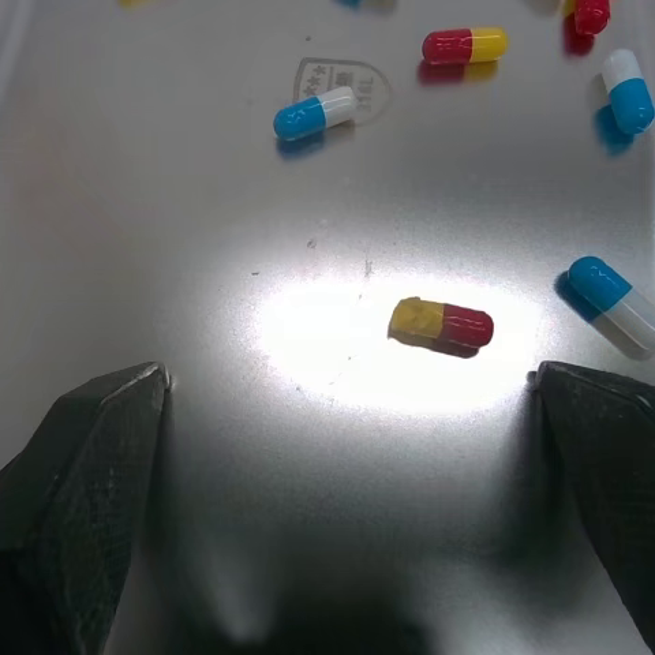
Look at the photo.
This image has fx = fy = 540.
Based on the photo, the length of the red-and-yellow capsule at (479, 44) is estimated at 0.019 m.
